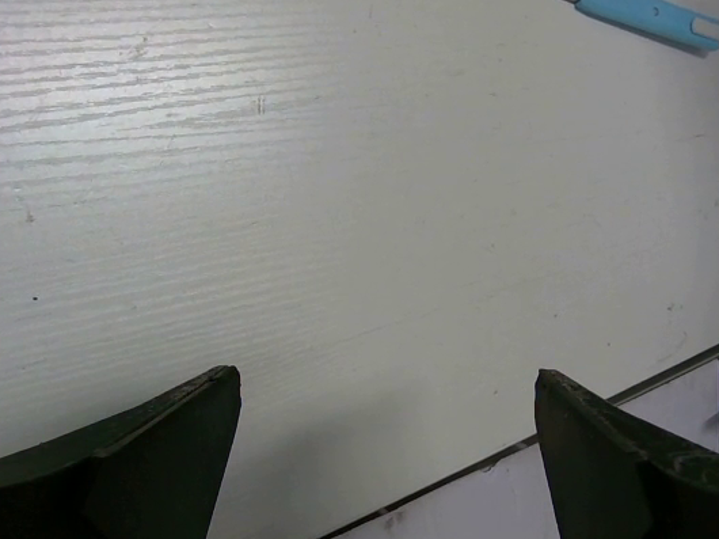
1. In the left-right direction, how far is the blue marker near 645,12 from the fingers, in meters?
It's 0.148 m right.
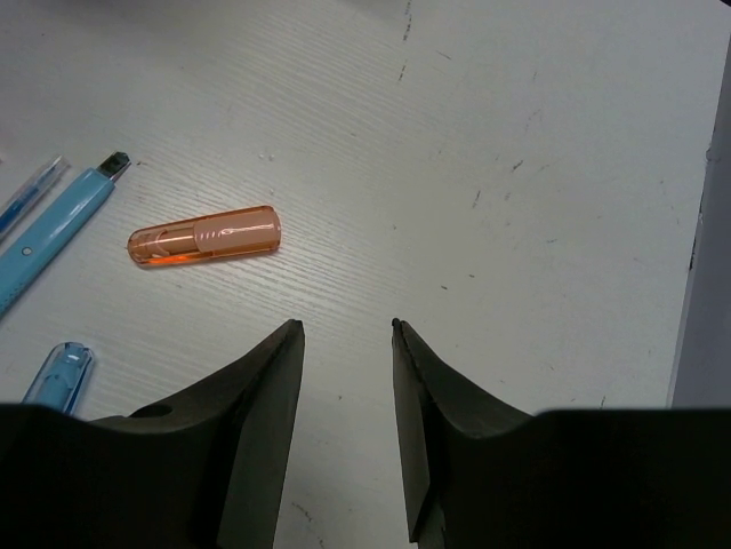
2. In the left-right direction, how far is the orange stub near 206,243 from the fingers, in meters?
It's 0.086 m left.
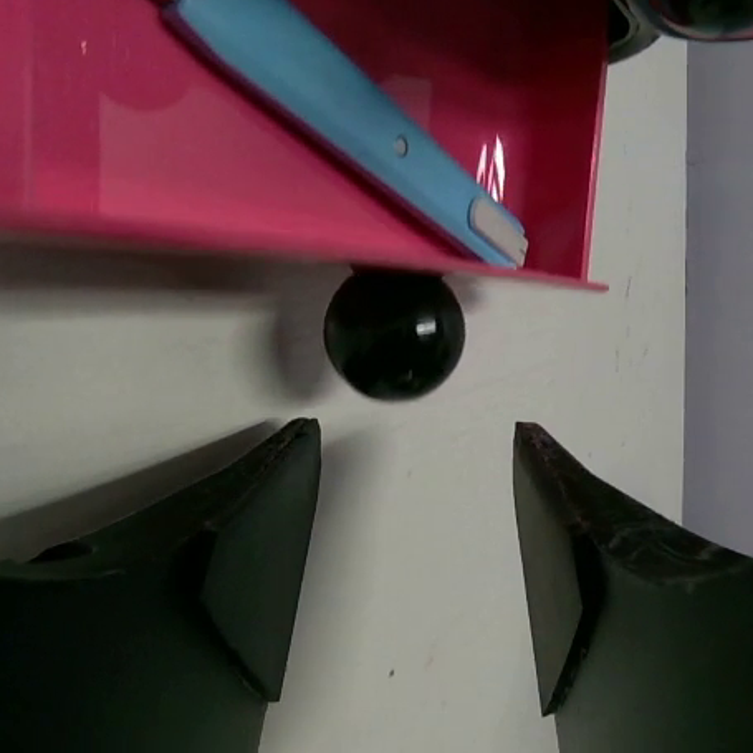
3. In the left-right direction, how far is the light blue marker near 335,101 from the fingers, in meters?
It's 0.017 m left.
